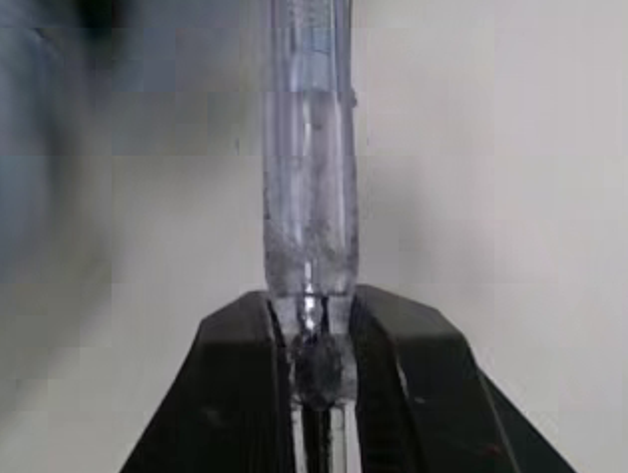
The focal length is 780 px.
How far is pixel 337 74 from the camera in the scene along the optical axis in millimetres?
103

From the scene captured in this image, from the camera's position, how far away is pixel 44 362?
0.446 ft

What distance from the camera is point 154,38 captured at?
0.505 feet

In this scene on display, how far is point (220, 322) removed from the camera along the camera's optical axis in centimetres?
8.5

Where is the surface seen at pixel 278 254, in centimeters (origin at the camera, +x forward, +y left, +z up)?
(9.6, 0.5, -0.2)

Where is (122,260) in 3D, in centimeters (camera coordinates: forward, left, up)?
(14.6, 3.7, -0.4)

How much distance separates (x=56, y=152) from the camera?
0.460ft

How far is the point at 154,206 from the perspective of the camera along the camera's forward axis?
15.1 cm

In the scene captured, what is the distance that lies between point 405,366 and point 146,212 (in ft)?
0.29

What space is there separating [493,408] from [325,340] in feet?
0.09

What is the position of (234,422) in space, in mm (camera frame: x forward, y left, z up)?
(67, 7, -16)

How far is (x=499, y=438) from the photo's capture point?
6.7cm

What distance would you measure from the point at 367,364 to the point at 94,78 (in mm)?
89

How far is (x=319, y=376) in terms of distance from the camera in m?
0.09

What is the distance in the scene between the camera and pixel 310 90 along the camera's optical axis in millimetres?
100

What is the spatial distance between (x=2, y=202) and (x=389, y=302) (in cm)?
7.7

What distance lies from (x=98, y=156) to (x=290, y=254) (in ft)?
0.22
